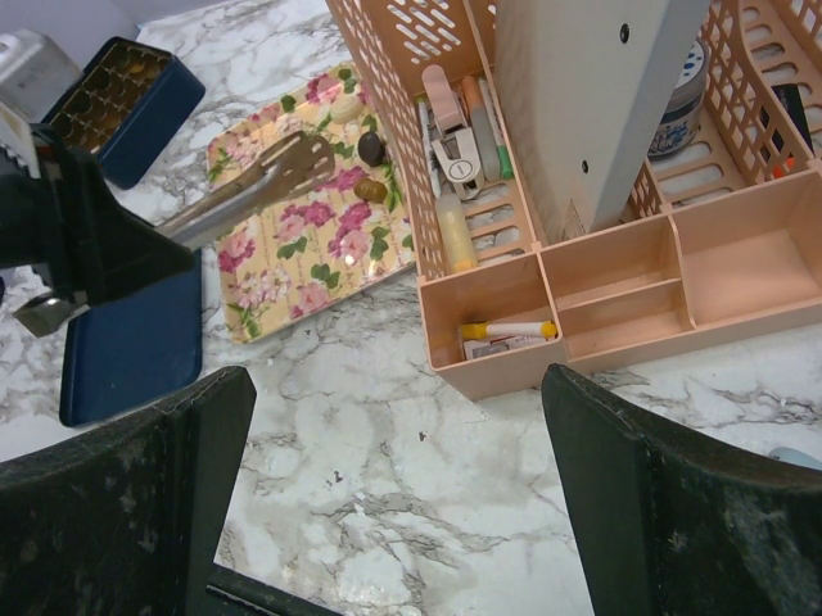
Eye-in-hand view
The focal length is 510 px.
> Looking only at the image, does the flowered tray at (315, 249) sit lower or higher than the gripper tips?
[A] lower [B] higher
B
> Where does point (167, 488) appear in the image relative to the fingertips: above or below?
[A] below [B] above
A
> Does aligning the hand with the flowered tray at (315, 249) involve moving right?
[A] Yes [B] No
B
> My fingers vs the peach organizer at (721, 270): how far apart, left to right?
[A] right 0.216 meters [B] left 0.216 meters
A
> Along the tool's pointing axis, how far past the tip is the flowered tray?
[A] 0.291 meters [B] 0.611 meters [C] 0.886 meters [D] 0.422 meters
A
